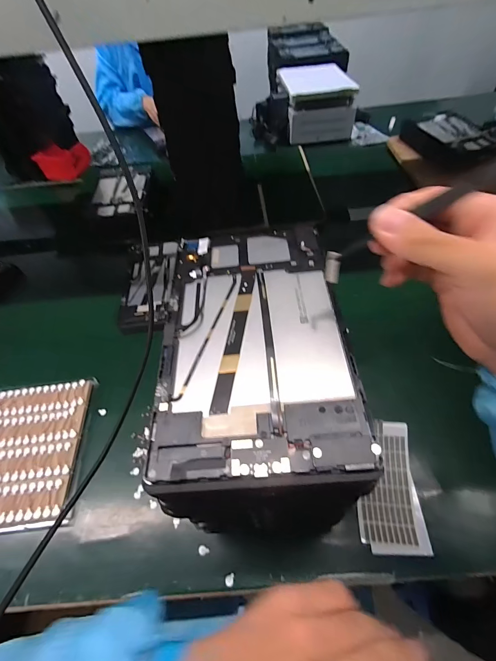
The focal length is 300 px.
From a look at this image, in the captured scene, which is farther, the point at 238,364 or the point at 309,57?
the point at 309,57

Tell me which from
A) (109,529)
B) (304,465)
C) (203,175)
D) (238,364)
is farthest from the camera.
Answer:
(203,175)

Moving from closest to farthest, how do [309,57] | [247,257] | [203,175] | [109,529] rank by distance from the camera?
[247,257]
[109,529]
[203,175]
[309,57]

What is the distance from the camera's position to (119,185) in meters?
0.836

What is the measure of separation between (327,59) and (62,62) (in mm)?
934

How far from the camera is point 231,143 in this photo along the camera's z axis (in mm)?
659

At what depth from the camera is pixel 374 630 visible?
0.170 m

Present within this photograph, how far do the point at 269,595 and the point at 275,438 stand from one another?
81 mm

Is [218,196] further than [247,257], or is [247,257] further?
[218,196]

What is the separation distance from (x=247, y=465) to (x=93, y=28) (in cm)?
37.7

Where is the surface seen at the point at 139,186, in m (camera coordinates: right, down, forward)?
(-0.296, -0.395, 0.828)

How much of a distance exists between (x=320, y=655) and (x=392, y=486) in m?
0.302

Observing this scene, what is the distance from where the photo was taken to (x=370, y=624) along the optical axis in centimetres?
17.3

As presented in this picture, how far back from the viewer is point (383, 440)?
1.363ft

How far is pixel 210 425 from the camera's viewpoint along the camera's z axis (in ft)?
0.677

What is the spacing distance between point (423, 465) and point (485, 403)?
0.872 ft

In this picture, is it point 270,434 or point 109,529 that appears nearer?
point 270,434

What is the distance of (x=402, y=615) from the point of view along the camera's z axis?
35.15 inches

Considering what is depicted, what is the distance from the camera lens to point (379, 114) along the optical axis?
110.2cm

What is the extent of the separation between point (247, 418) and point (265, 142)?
41.79 inches

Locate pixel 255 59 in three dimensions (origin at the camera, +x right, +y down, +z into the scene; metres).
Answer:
(0.038, -1.302, 1.458)

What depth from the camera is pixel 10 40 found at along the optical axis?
26.4 cm

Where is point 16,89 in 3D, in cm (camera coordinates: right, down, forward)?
(-63.6, -66.2, 83.4)
